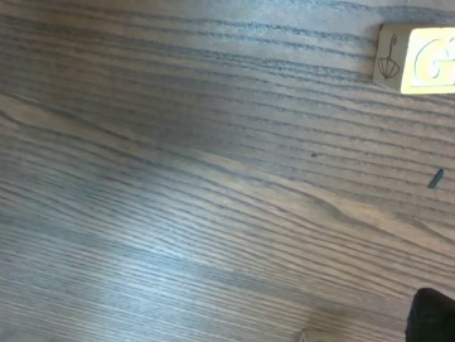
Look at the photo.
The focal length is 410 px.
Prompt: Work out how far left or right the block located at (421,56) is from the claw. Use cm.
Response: Right: 10.8 centimeters

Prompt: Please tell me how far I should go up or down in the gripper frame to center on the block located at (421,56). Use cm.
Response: Up: 3.5 centimeters

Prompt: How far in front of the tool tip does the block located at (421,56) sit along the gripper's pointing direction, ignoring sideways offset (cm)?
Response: 12.0 centimeters

